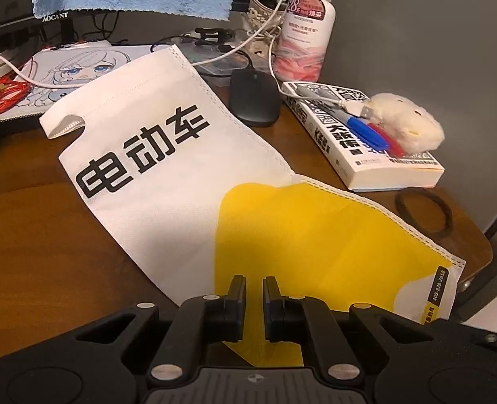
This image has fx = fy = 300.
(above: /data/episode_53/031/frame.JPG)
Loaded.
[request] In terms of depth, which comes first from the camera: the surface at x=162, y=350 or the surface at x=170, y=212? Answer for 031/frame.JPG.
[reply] The surface at x=162, y=350.
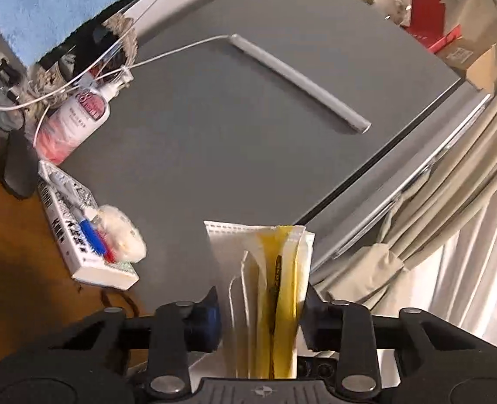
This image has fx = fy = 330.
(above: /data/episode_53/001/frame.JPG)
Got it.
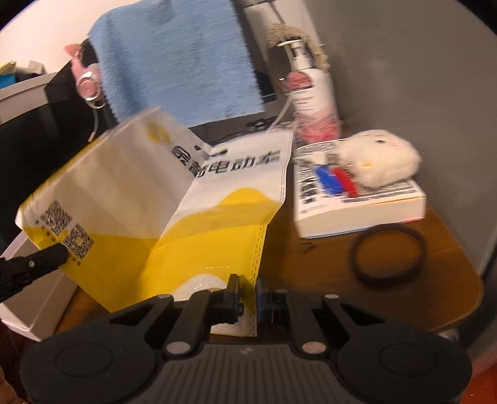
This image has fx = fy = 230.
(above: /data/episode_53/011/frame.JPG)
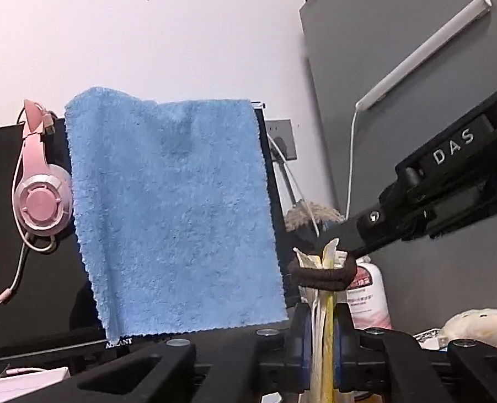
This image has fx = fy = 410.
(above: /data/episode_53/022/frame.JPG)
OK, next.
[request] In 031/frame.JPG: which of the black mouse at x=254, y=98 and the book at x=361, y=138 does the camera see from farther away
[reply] The black mouse.
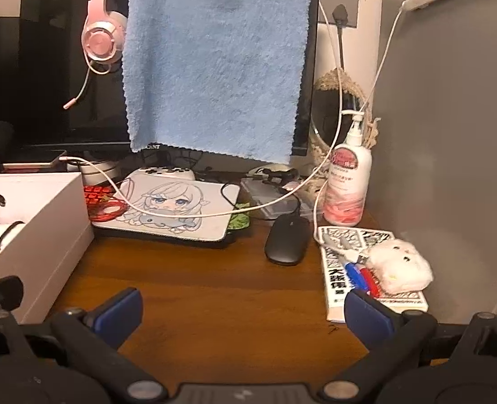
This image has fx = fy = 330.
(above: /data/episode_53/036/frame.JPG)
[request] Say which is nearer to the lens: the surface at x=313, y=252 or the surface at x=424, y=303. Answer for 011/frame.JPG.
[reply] The surface at x=424, y=303.
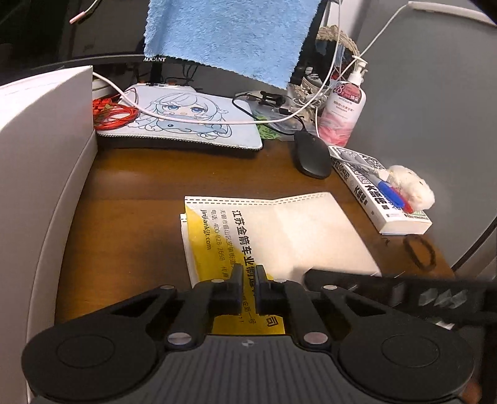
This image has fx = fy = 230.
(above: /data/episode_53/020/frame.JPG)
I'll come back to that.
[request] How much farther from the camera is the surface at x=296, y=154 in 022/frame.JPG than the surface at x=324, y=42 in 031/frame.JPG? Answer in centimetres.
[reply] 48.5 centimeters.
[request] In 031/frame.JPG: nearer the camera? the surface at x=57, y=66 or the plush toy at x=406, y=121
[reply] The plush toy at x=406, y=121.
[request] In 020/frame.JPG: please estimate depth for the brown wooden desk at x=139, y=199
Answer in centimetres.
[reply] Approx. 20.7 centimeters.
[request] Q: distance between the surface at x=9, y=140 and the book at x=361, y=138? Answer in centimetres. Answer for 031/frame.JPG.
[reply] Approx. 36.7 centimeters.
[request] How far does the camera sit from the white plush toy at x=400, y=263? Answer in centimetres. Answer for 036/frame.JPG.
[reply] Approx. 37.0 centimeters.
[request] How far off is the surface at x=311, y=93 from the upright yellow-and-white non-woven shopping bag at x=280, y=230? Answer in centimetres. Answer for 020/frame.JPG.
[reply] Approx. 41.0 centimeters.
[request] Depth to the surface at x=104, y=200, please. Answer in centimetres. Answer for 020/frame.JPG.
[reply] Approx. 19.3 centimeters.
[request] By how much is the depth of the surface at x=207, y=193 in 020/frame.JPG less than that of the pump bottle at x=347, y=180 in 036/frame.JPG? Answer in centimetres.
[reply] 29.3 centimeters.
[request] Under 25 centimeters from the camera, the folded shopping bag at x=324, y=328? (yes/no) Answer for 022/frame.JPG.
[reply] Yes.
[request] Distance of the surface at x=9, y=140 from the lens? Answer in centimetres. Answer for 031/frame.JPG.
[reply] Approx. 24.3 centimeters.
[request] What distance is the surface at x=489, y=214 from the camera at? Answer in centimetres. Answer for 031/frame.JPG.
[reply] Approx. 24.8 centimeters.
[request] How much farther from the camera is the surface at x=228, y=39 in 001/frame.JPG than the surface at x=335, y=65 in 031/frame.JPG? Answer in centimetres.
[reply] 10.6 centimeters.
